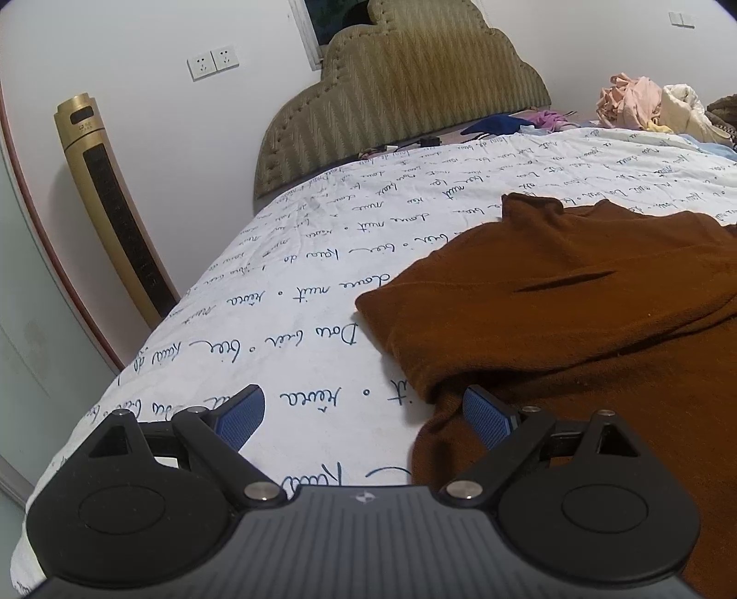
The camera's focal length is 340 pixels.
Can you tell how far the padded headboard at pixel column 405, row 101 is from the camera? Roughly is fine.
1279 mm.
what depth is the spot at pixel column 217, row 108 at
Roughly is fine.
949 mm.
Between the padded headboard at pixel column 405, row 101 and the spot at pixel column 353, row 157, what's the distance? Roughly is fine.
372 mm.
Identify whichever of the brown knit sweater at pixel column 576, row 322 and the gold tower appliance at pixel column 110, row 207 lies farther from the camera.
The gold tower appliance.
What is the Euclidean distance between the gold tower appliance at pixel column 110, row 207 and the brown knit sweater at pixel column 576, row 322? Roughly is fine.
966 mm.
